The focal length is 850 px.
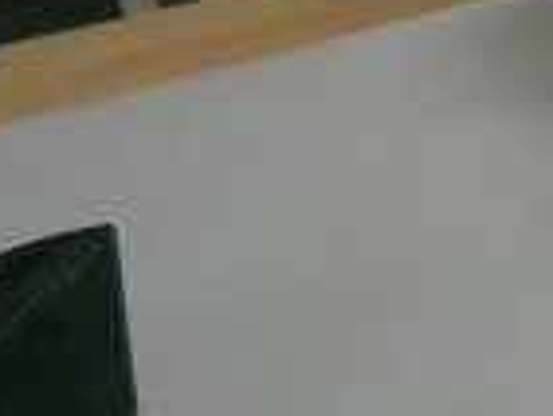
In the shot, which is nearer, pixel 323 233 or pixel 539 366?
pixel 539 366

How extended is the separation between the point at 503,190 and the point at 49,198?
0.16m

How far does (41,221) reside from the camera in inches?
12.49

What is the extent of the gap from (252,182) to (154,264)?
0.05m

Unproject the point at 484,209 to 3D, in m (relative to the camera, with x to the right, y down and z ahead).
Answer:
(0.073, 0.001, 0.292)

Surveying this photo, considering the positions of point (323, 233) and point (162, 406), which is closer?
point (162, 406)

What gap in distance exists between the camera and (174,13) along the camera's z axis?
459 mm

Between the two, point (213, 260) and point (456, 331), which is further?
point (213, 260)

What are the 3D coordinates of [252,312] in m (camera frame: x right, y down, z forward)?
(-0.006, 0.032, 0.272)

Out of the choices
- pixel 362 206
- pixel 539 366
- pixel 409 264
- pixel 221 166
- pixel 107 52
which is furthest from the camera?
pixel 107 52

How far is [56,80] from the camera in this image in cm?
42.0

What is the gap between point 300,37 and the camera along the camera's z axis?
16.95 inches

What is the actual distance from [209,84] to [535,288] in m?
0.17

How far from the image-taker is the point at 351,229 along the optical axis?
29.3 cm

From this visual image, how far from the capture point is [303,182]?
0.32 m

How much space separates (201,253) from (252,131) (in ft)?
0.22

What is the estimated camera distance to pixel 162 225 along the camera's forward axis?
1.011 feet

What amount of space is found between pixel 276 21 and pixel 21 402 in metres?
0.38

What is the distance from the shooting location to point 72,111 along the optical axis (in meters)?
0.36

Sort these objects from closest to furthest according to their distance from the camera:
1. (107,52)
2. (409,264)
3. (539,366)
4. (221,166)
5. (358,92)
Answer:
1. (539,366)
2. (409,264)
3. (221,166)
4. (358,92)
5. (107,52)

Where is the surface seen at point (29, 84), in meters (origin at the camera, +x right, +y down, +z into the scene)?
(-0.108, -0.056, 0.421)

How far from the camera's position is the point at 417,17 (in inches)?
15.45

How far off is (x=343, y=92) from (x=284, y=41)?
84 millimetres
